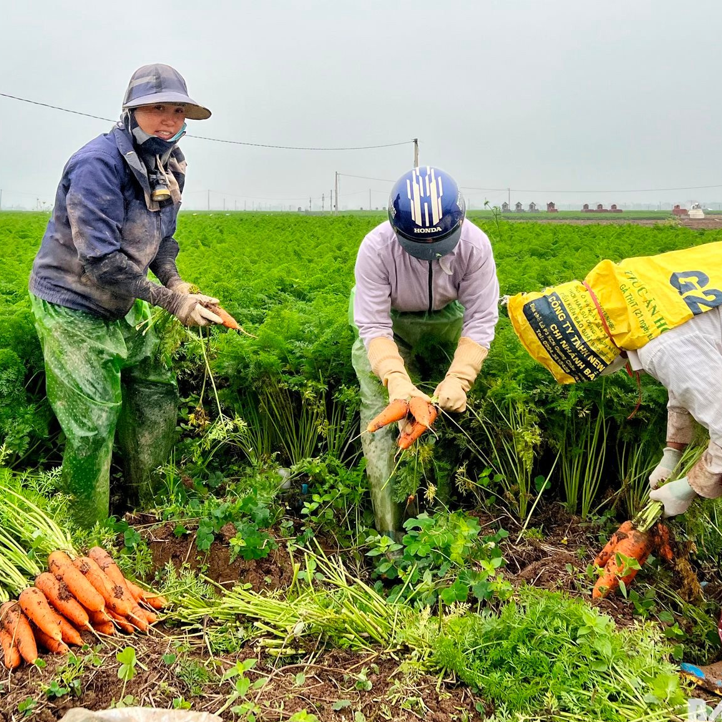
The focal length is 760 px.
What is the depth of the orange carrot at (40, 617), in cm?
277.1
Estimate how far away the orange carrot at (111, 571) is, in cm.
312.1
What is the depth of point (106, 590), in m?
2.982
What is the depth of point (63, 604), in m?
2.867
